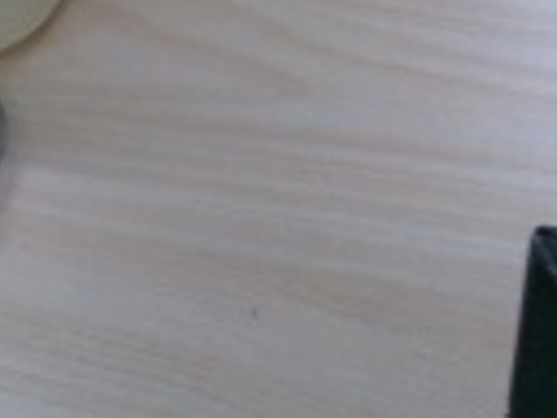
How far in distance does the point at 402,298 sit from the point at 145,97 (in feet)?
0.25

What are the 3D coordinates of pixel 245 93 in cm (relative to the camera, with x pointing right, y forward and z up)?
(-0.8, 21.8, 2.6)

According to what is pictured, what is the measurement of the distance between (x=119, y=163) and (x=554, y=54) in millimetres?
102

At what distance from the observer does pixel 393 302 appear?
7.07 inches

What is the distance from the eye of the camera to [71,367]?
167mm

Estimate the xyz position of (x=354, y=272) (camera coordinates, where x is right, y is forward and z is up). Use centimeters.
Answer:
(1.4, 18.4, -1.2)

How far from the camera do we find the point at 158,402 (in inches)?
6.42

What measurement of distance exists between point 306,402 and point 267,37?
101 mm

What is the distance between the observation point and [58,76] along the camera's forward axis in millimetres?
221

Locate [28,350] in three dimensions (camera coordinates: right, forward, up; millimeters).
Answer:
(-46, 169, -26)

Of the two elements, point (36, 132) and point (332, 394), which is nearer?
point (332, 394)

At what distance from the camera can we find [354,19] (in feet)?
0.78

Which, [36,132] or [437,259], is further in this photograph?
[36,132]

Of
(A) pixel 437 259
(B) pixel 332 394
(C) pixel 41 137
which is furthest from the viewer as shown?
(C) pixel 41 137

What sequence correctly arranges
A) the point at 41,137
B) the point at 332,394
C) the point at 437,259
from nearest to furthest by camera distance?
the point at 332,394 → the point at 437,259 → the point at 41,137

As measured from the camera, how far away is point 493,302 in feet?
0.59

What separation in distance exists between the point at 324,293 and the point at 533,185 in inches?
1.98

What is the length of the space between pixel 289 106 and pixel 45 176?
0.06m

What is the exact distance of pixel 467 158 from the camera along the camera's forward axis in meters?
0.20

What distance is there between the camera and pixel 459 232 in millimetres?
191

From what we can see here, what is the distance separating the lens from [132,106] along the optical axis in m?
0.21

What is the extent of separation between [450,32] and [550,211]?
0.188ft

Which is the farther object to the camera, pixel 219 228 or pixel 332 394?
pixel 219 228
